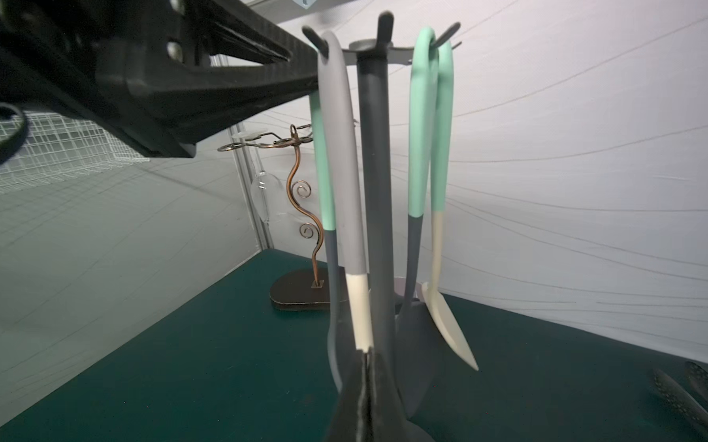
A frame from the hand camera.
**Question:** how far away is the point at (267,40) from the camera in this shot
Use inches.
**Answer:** 5.2 in

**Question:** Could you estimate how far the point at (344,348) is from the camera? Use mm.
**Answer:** 235 mm

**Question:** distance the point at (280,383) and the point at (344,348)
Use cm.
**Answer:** 26.7 cm

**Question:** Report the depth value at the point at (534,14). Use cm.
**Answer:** 35.7 cm

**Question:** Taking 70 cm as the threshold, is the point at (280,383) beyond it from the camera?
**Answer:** no

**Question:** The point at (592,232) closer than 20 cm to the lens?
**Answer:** no

